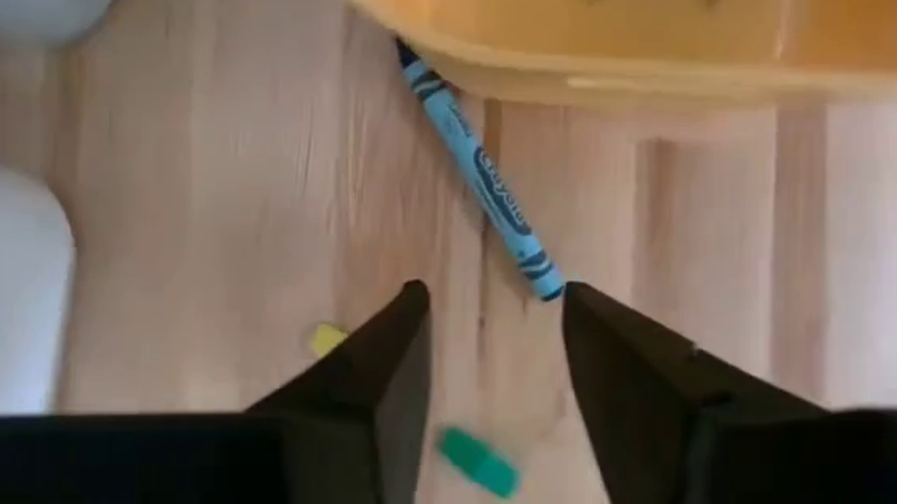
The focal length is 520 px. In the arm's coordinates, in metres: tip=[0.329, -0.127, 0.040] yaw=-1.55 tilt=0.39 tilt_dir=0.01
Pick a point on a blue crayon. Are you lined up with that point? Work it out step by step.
Blue crayon: pixel (482, 193)
Spot straight below the gripper: (490, 281)
Offset right in the picture: about -0.002 m
Offset up in the picture: about 0.026 m
Picture right, in the arm's axes = (cos(yaw), sin(yaw)) = (cos(-1.55), sin(-1.55)) = (0.021, -1.000)
Picture up, in the arm's axes = (-sin(yaw), cos(yaw)) = (1.000, 0.021)
Move = offset right * picture right + offset up * picture up = -0.002 * (0.021, -1.000) + 0.026 * (1.000, 0.021) = (0.026, 0.003) m
Target = tip + move = (0.329, -0.127) + (0.026, 0.003) = (0.355, -0.124) m
Length of the move = sqrt(0.026^2 + 0.003^2) = 0.026 m
Lined up (within 0.02 m)? 0.026 >= 0.02, so no
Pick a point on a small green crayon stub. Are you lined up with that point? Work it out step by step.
Small green crayon stub: pixel (474, 461)
Spot straight below the gripper: (490, 281)
Offset right in the picture: about -0.005 m
Offset up in the picture: about -0.053 m
Picture right, in the arm's axes = (cos(yaw), sin(yaw)) = (cos(-1.55), sin(-1.55)) = (0.021, -1.000)
Picture up, in the arm's axes = (-sin(yaw), cos(yaw)) = (1.000, 0.021)
Move = offset right * picture right + offset up * picture up = -0.005 * (0.021, -1.000) + (-0.053) * (1.000, 0.021) = (-0.053, 0.004) m
Target = tip + move = (0.329, -0.127) + (-0.053, 0.004) = (0.276, -0.123) m
Length of the move = sqrt((-0.053)^2 + 0.004^2) = 0.053 m
Lined up (within 0.02 m)? 0.053 >= 0.02, so no
